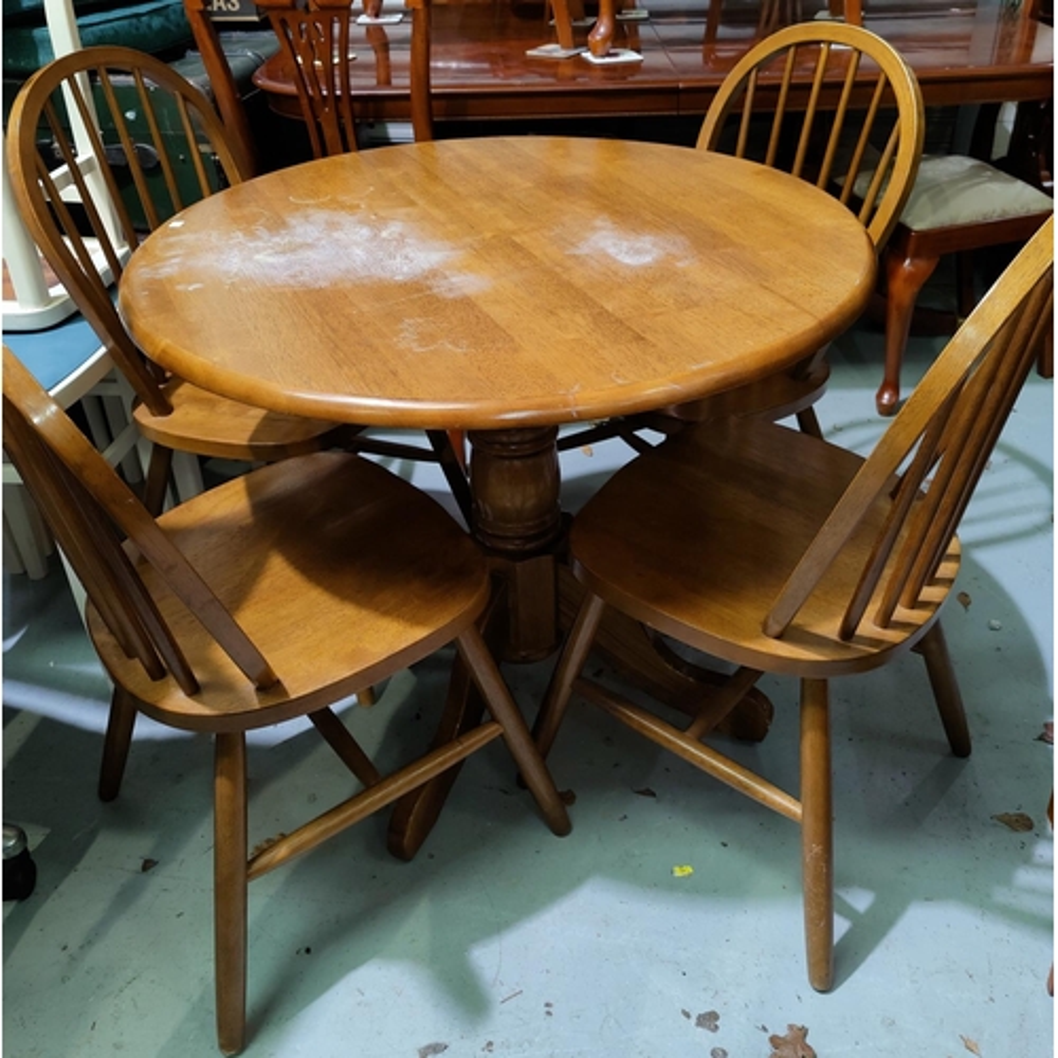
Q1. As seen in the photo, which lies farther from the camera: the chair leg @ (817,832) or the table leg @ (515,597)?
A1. table leg

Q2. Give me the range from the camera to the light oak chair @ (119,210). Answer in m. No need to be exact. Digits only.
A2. 2.3

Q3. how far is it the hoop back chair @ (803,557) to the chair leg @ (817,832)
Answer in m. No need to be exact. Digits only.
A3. 0.3

